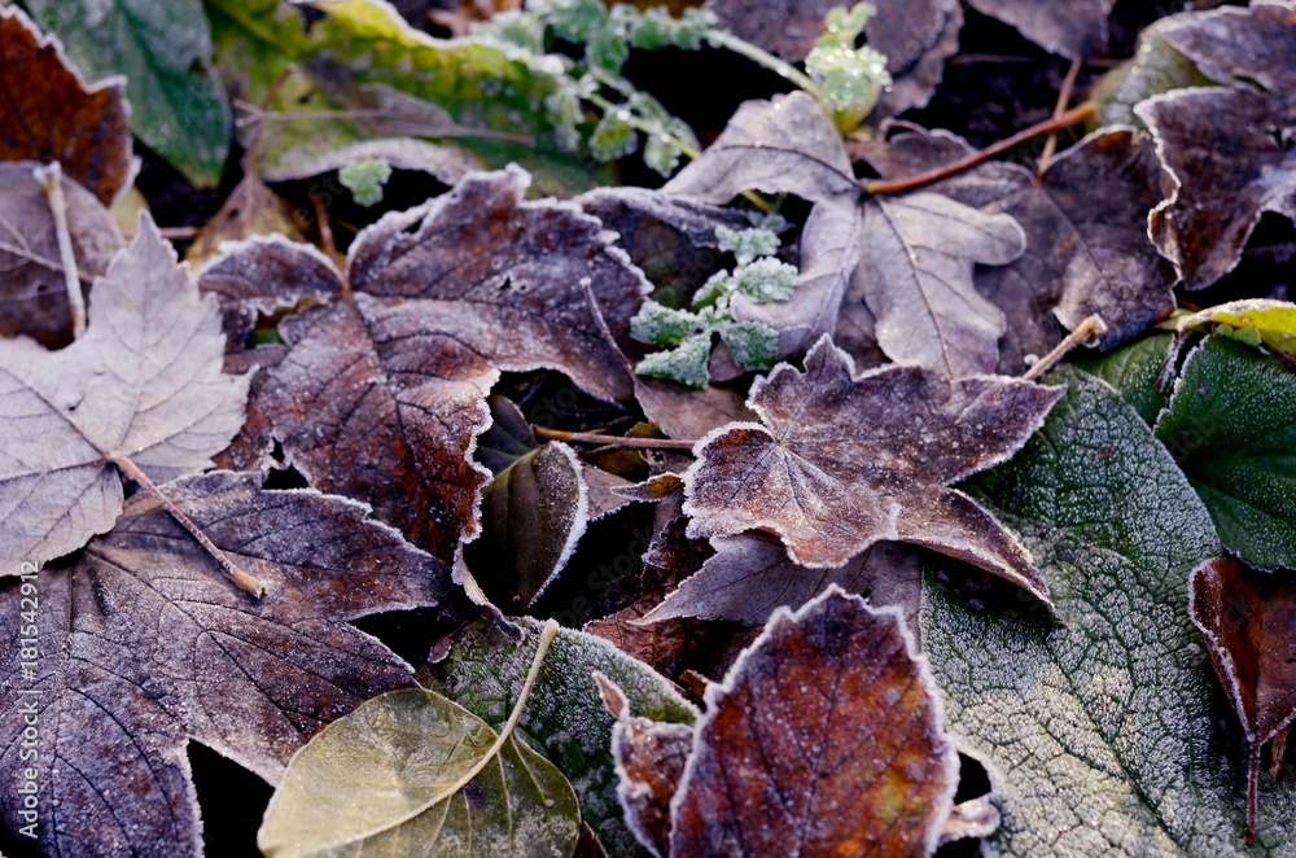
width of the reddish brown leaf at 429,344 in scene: 6.2 centimeters
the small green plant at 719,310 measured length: 2.9 centimeters
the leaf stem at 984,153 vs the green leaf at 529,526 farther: The leaf stem
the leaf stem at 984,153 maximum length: 4.0 centimeters
